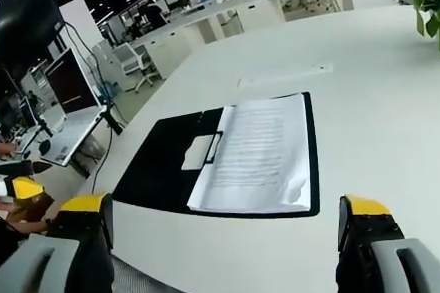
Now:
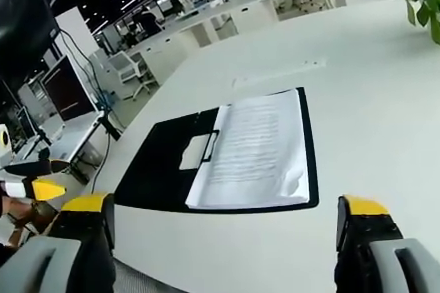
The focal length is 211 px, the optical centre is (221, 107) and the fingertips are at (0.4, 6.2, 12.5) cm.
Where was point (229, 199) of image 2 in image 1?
[231, 203]
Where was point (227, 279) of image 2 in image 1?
[227, 282]
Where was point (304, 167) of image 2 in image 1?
[307, 175]
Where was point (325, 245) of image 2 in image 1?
[325, 252]
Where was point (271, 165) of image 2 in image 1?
[274, 171]
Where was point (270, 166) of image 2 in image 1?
[273, 172]
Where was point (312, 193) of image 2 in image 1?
[313, 202]
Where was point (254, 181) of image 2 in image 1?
[257, 186]
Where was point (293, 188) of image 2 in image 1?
[295, 196]
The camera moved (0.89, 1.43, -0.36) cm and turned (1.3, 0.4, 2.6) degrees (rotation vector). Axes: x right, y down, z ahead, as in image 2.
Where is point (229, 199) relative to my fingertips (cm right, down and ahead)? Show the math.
In image 1: (231, 203)
Lens distortion: small
With the camera's turn undone = (231, 203) rotated by (-1.3, -0.4, -2.6) degrees = (234, 208)
Parallax in y = 208 − 199 = 9 px, too small to triangulate
Estimated depth ≈ 32.4 cm
Right of the camera ≈ 1.3 cm
Down from the camera ≈ 15.2 cm
Offset = (right, down, depth) − fingertips = (1.3, 15.2, 32.4) − (0.4, 6.2, 12.5) = (0.9, 9.0, 19.9) cm
Between the fingers? no
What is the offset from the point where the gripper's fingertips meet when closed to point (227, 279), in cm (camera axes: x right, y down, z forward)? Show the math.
In image 1: (227, 282)
Lens distortion: too large to triangulate
Estimated depth ≈ 21.9 cm
Right of the camera ≈ 0.8 cm
Down from the camera ≈ 23.7 cm
Offset = (right, down, depth) − fingertips = (0.8, 23.7, 21.9) − (0.4, 6.2, 12.5) = (0.4, 17.5, 9.4) cm
Between the fingers? no
